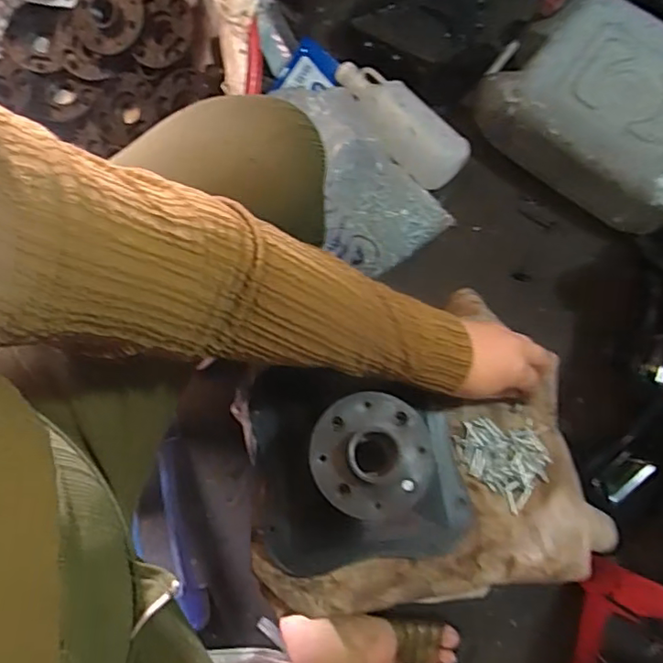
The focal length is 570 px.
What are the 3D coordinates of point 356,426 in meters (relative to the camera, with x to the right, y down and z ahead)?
(0.019, 0.076, 0.458)

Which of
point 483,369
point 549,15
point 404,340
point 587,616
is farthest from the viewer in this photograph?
point 549,15

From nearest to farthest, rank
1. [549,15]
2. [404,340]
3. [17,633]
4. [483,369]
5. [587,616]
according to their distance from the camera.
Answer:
1. [17,633]
2. [404,340]
3. [483,369]
4. [587,616]
5. [549,15]

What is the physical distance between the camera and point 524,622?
74.5cm

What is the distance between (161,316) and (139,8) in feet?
2.055

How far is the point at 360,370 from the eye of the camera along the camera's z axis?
42.5 centimetres

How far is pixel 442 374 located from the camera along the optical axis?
1.513 feet

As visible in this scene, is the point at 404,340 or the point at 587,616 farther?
the point at 587,616

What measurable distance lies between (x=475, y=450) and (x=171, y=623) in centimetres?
29.5

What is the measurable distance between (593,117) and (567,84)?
0.058 meters

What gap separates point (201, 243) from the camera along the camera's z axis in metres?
0.288

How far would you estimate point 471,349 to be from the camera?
47.0 centimetres

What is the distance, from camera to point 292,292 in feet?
1.132

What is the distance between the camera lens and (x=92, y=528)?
1.125 ft

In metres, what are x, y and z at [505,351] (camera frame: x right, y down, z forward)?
(0.142, 0.016, 0.480)

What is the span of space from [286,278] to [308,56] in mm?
624

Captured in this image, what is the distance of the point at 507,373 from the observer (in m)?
0.481

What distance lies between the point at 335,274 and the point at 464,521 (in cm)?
27.7

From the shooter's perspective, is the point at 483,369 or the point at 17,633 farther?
the point at 483,369

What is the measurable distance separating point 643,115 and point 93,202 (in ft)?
2.614

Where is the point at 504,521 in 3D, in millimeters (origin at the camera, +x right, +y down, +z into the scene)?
(152, 168, 519)

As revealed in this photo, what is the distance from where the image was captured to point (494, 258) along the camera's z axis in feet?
2.812

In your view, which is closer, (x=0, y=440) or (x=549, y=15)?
(x=0, y=440)
